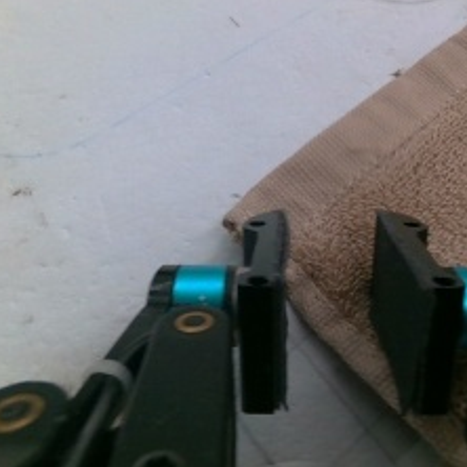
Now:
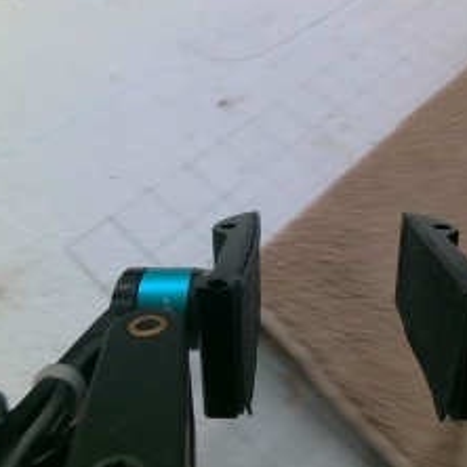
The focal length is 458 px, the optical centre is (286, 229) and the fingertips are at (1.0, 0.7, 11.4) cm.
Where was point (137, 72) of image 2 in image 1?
[269, 14]
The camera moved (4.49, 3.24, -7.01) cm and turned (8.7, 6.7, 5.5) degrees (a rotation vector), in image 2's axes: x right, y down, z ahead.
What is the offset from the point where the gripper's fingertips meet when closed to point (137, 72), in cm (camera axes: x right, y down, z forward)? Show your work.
Match in image 1: (269, 14)
Lens distortion: small
Corrected for the turn = (269, 14) rotated by (-8.7, -6.7, -5.5) degrees = (201, 96)
Shift in x = 201 − 137 = 64 px
Pixels from centre = 201 − 286 = -85 px
Depth = (focal length × move right − pixels from centre × move ahead) ÷ shift = (458 × 4.49 − (-85) × (-7.01)) ÷ 64 = (2056.42 − 595.85) ÷ 64 = 1460.57 ÷ 64 = 22.8 cm
Right of the camera = (x − centre x) × depth ÷ focal length = (137 − 286) × 22.8 ÷ 458 = -7.4 cm
Down from the camera = (y − centre y) × depth ÷ focal length = (72 − 229) × 22.8 ÷ 458 = -7.8 cm
Offset = (right, down, depth) − fingertips = (-7.4, -7.8, 22.8) − (1.0, 0.7, 11.4) = (-8.4, -8.5, 11.4) cm
Between the fingers? no
